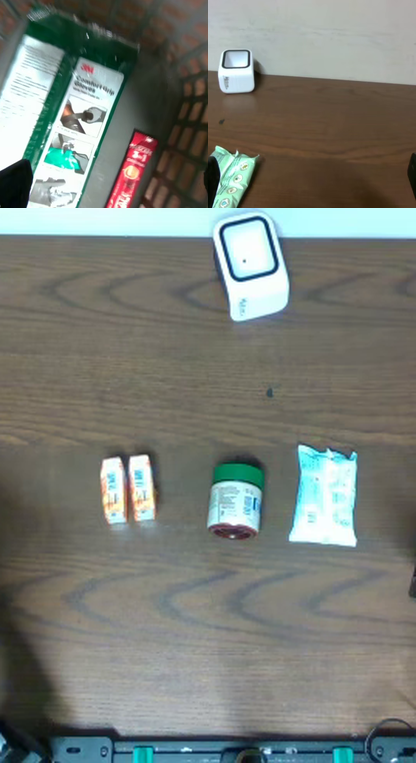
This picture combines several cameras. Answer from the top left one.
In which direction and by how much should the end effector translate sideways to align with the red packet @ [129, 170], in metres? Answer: 0.018 m to the right
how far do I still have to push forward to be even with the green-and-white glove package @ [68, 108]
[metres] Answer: approximately 0.137 m
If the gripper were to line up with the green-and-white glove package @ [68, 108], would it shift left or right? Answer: left
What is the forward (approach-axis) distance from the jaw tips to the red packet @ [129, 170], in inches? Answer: approximately 4.6 in
